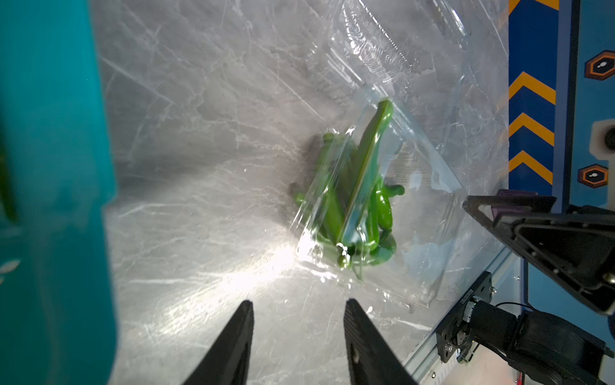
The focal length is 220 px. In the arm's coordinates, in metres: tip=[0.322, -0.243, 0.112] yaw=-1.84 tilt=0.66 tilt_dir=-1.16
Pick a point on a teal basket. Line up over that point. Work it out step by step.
Teal basket: pixel (58, 338)
Spot straight below the gripper: (240, 247)
Error right in the image ≈ -0.106 m
Error up in the image ≈ -0.032 m
Image right, in the arm's axes = (cos(yaw), sin(yaw)) = (cos(-1.84), sin(-1.84)) = (-0.266, -0.964)
Image up, in the arm's axes = (-sin(yaw), cos(yaw)) = (0.964, -0.266)
Move = error right × image right + error up × image up = -0.106 × (-0.266, -0.964) + (-0.032) × (0.964, -0.266) = (-0.003, 0.111) m
Goal = tip + move = (0.322, -0.243) + (-0.003, 0.111) = (0.319, -0.132) m
Length of the move = √((-0.003)² + 0.111²) = 0.111 m
Lined up already (within 0.02 m)? 0.111 ≥ 0.02, so no
